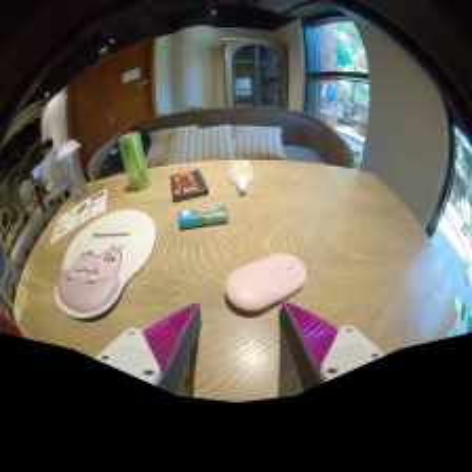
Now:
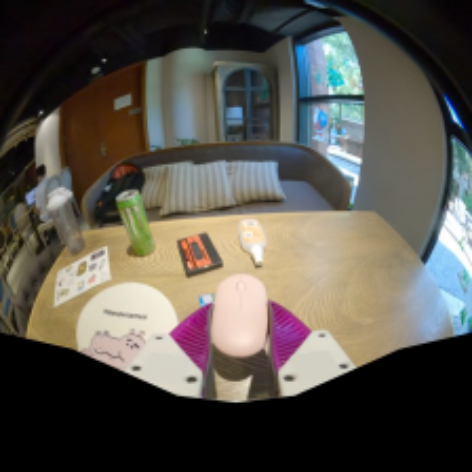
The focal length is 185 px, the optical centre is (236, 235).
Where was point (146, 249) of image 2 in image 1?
[141, 184]
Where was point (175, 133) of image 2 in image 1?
[184, 102]
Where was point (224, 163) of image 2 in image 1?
[229, 126]
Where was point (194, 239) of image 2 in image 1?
[186, 174]
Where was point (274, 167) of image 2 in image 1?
[279, 132]
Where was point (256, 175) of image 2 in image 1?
[259, 139]
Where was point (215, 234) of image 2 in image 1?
[207, 172]
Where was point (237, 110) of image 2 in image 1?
[245, 81]
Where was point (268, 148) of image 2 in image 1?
[273, 115]
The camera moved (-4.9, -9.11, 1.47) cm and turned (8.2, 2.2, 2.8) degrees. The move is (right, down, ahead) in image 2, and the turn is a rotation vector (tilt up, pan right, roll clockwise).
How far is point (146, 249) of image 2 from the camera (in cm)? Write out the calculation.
Match in image 1: (141, 184)
Lens distortion: too large to triangulate
Depth by eye ≈ 39.6 cm
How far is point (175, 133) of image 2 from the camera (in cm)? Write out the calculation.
Match in image 1: (184, 102)
Lens distortion: too large to triangulate
Depth by eye ≈ 227.7 cm
